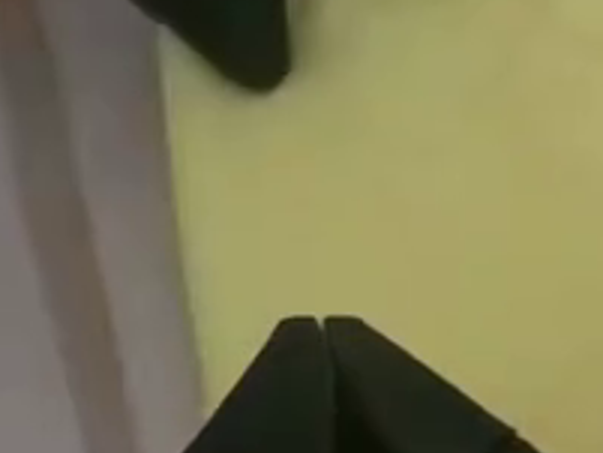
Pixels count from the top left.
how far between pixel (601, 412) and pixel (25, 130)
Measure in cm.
14.5 cm
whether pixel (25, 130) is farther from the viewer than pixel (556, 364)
yes
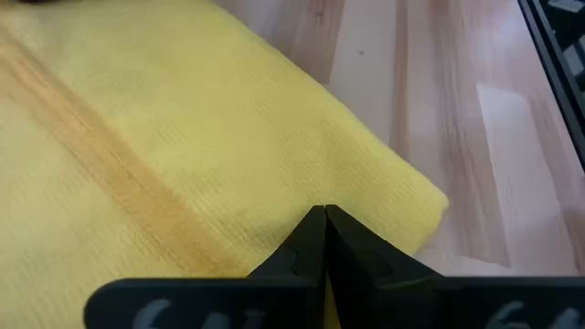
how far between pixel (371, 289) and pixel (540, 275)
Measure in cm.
9.8 cm
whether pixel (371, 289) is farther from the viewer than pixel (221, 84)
no
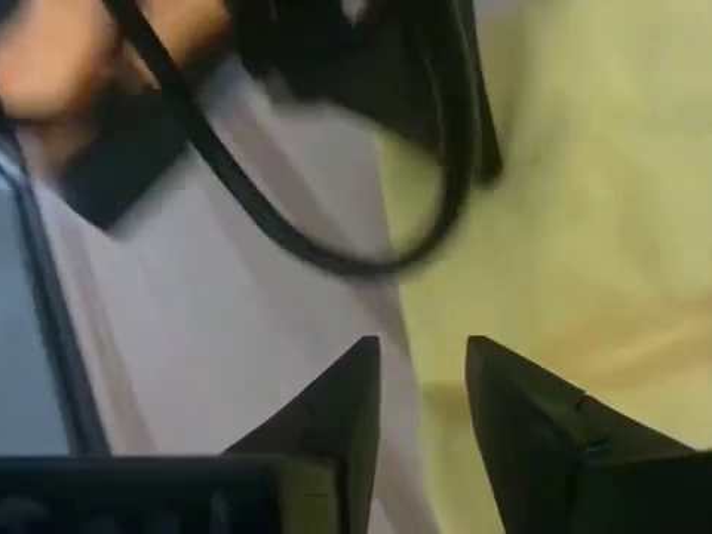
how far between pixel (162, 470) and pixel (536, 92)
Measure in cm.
18.0 cm
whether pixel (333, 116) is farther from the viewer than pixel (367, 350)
yes
